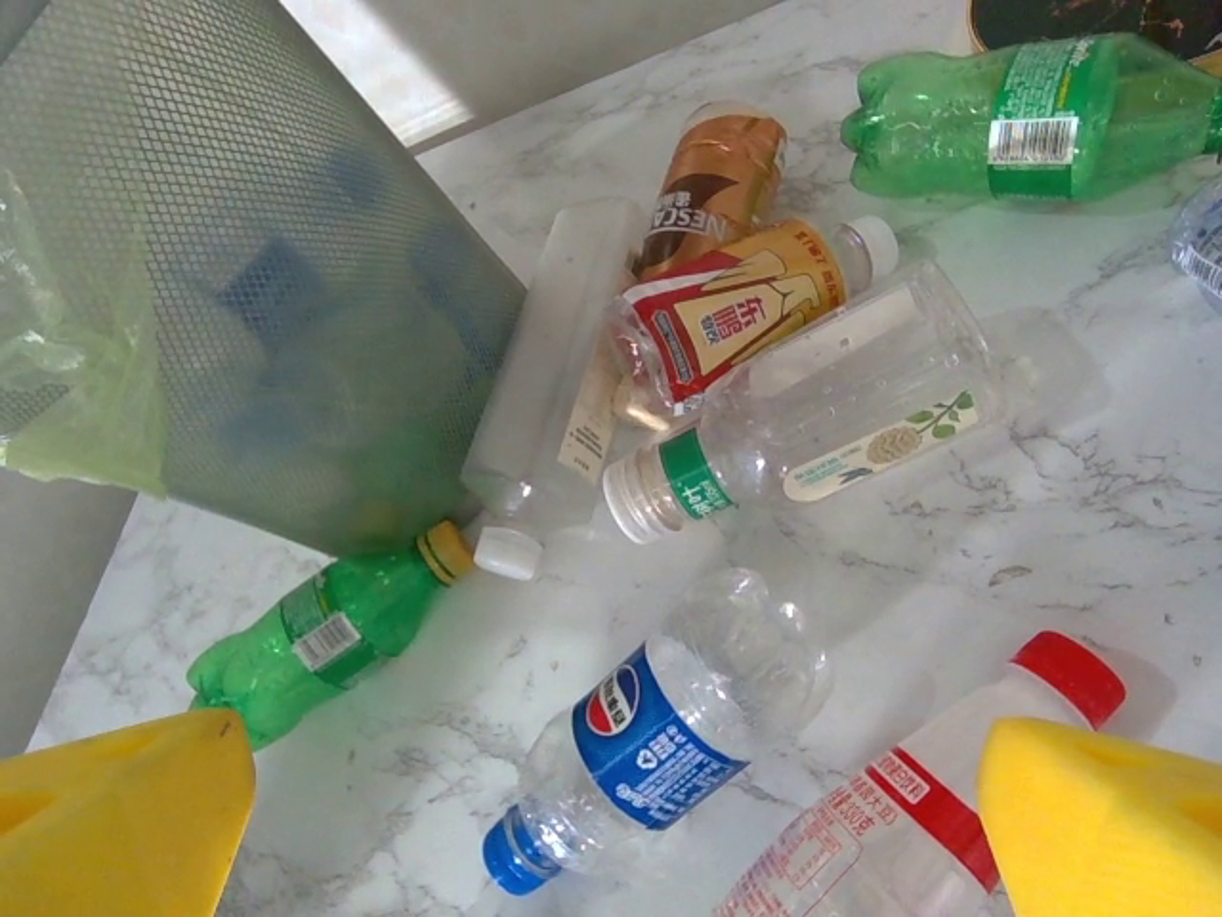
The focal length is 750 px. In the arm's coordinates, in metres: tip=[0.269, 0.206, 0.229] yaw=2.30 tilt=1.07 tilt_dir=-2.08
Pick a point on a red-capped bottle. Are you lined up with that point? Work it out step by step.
Red-capped bottle: pixel (917, 803)
Where the gripper would land if lowered straight down: (912, 850)
Error right in the image ≈ 0.003 m
Error up in the image ≈ 0.012 m
Image right, in the arm's axes = (cos(yaw), sin(yaw)) = (cos(2.30), sin(2.30)) = (-0.666, 0.746)
Image up, in the arm's axes = (-sin(yaw), cos(yaw)) = (-0.746, -0.666)
Move = error right × image right + error up × image up = 0.003 × (-0.666, 0.746) + 0.012 × (-0.746, -0.666) = (-0.011, -0.006) m
New position = tip + move = (0.269, 0.206) + (-0.011, -0.006) = (0.258, 0.200) m
Length of the move = √((-0.011)² + (-0.006)²) = 0.013 m
Lined up (within 0.02 m)? 0.013 < 0.02, so yes
